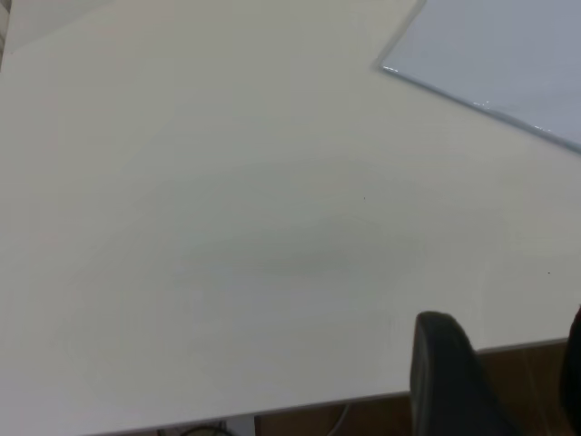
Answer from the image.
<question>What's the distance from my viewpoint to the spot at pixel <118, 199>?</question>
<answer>Approx. 54.5 cm.</answer>
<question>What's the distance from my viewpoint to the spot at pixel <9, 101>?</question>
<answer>Approx. 60.7 cm.</answer>
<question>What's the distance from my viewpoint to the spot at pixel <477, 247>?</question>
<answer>Approx. 49.1 cm.</answer>
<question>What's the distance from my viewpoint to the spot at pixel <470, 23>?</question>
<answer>Approx. 59.5 cm.</answer>
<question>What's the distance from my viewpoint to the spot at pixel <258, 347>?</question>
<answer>Approx. 47.1 cm.</answer>
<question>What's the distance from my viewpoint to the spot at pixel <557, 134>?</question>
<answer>Approx. 52.7 cm.</answer>
